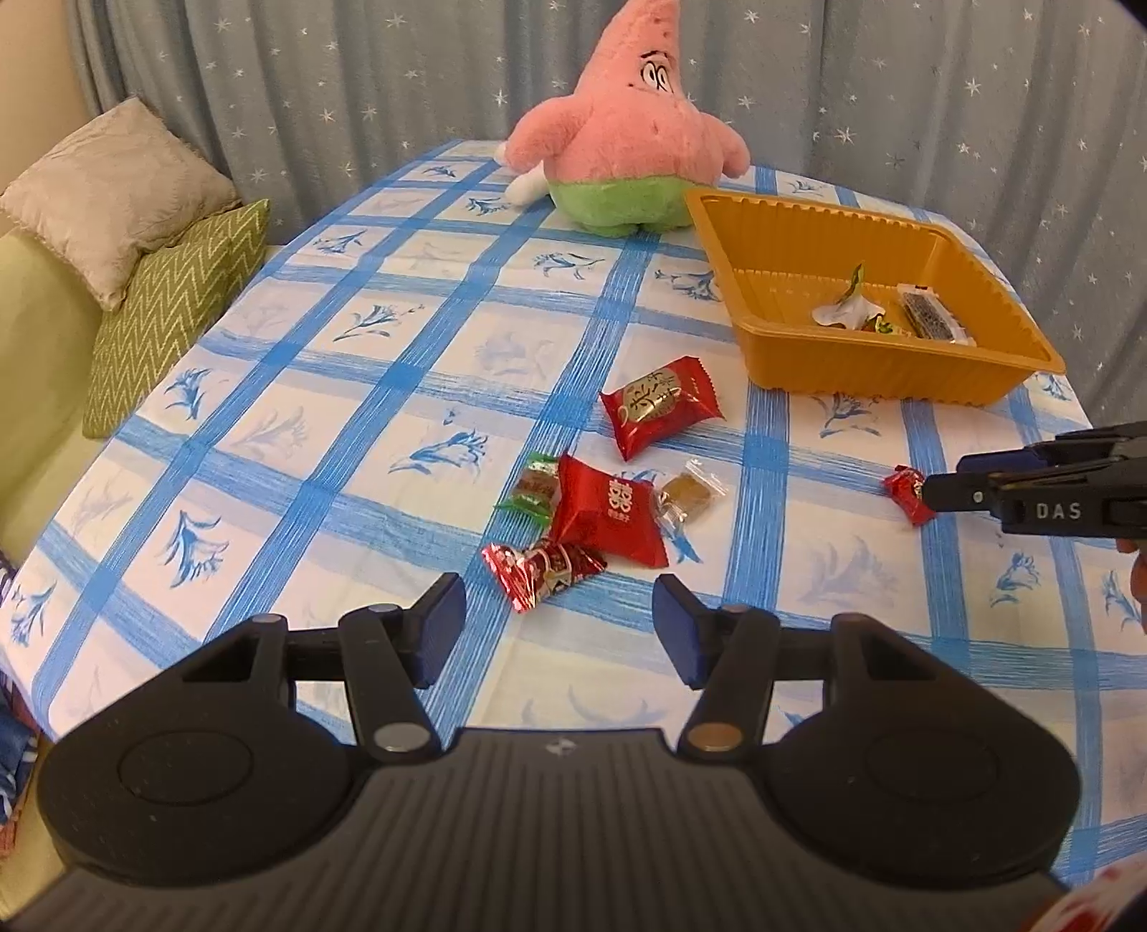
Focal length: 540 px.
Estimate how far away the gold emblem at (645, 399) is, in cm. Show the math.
Physical size ≈ 3.7 cm
Edges: (620, 411), (680, 383)
Apparent size = √((680 - 620)² + (411 - 383)²) = 66 px
Distance from the camera = focal length · physical size / apparent size = 540 · 3.7 / 66 = 30.3 cm
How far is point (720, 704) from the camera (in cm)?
6.7
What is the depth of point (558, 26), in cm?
58.6
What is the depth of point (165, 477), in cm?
29.4
